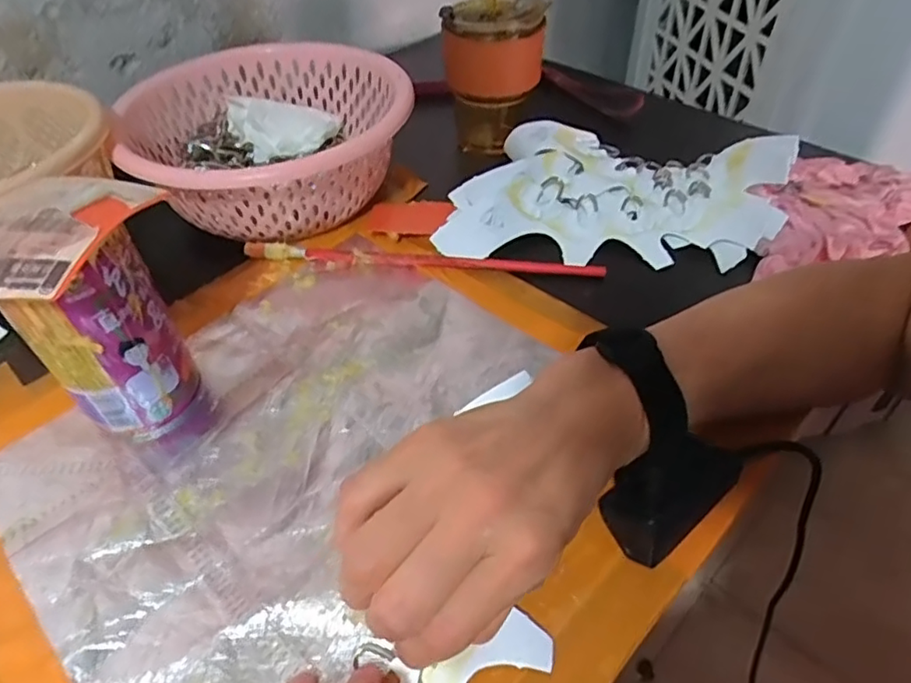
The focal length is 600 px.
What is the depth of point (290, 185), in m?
0.447
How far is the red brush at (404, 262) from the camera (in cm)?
43.6
